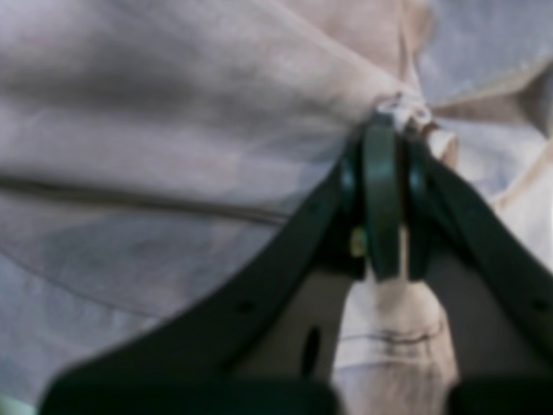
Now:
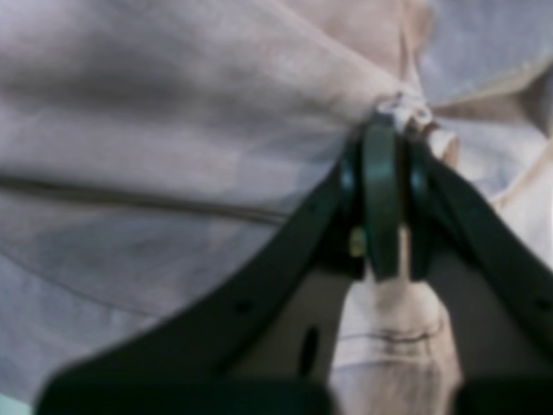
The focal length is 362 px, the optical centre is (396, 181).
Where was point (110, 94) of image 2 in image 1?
moved
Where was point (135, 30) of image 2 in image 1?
moved
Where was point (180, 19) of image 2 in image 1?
moved
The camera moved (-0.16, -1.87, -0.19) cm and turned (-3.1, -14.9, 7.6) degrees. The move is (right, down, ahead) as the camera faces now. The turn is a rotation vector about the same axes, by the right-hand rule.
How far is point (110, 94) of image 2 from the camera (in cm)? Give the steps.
In image 1: it moved, so can't triangulate
Estimated depth ~ 10.5 cm
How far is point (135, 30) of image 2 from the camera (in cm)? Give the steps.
In image 1: it moved, so can't triangulate
Estimated depth ~ 10.0 cm
